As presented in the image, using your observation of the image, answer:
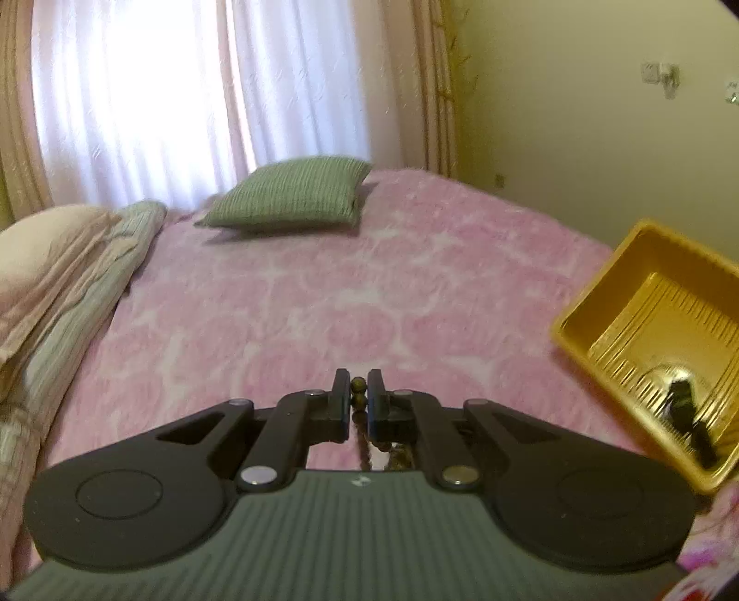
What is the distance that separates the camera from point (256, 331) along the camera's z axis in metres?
0.471

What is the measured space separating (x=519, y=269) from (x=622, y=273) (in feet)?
0.672

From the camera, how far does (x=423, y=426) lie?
8.0 centimetres

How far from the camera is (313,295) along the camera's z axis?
54.6cm

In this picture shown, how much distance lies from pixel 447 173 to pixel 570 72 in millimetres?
983

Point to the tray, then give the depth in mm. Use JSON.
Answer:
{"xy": [596, 296], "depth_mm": 330}

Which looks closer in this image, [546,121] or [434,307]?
[434,307]

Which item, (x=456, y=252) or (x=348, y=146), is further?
(x=348, y=146)

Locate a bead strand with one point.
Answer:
(358,387)

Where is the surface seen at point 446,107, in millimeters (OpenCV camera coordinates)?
(493, -1062, 1749)

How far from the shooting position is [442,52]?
157.0 centimetres

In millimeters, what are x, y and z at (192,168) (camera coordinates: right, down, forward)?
(-852, -623, 1524)

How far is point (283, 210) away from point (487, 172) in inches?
64.27

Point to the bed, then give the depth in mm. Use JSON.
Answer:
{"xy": [324, 296], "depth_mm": 538}

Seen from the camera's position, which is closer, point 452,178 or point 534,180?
point 534,180

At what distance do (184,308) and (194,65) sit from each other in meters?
1.447

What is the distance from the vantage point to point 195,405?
1.133ft

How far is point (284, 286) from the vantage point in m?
0.584

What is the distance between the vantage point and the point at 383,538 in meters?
0.044

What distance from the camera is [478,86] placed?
1723mm
